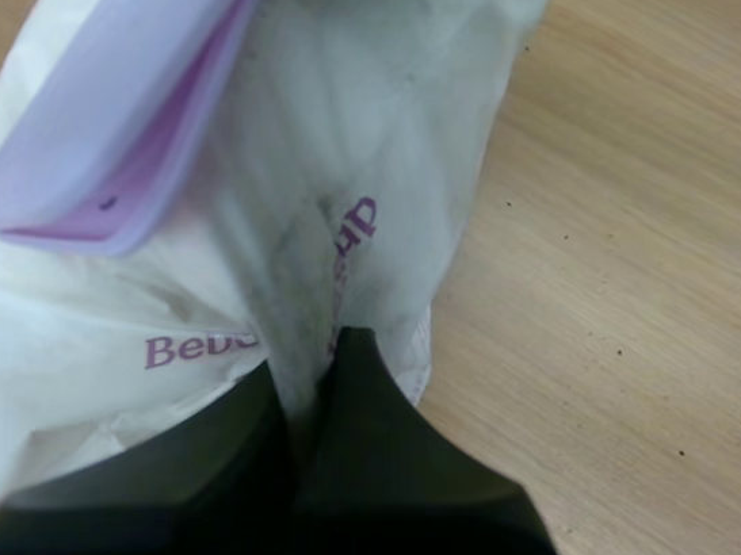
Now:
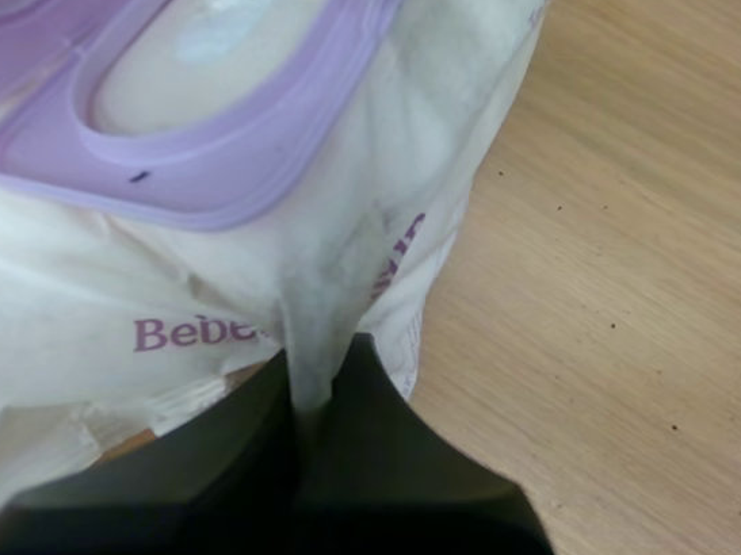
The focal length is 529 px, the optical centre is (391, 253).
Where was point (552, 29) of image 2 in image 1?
[556, 63]
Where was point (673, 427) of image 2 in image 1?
[681, 452]
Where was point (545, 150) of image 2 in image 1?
[551, 181]
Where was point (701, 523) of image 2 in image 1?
[709, 548]
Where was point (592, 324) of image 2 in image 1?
[599, 351]
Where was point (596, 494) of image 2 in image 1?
[606, 519]
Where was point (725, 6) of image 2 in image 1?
[723, 38]
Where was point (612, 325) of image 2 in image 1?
[619, 352]
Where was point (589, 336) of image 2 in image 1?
[597, 363]
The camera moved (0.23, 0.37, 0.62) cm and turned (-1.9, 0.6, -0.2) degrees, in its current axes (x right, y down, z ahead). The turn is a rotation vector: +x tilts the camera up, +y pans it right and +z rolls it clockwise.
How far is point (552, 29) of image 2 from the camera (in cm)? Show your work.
Same point in image 1: (556, 63)
Lens distortion: small
Without the rotation = (556, 63) rotated by (1.9, -0.6, 0.2) degrees = (553, 44)
Disparity in y = 44 − 29 = 15 px
Pixels from centre = 44 − 253 = -209 px
Depth = (focal length × move down − pixels from centre × move ahead) ÷ disparity = (529 × 0.37 − (-209) × 0.62) ÷ 15 = (195.73 − (-129.58)) ÷ 15 = 325.31 ÷ 15 = 21.7 cm
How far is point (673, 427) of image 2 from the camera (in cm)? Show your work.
Same point in image 1: (681, 452)
Lens distortion: small
Without the rotation = (681, 452) rotated by (1.9, -0.6, 0.2) degrees = (670, 432)
Disparity in y = 432 − 427 = 5 px, too small to triangulate
Depth by eye ≈ 15.4 cm
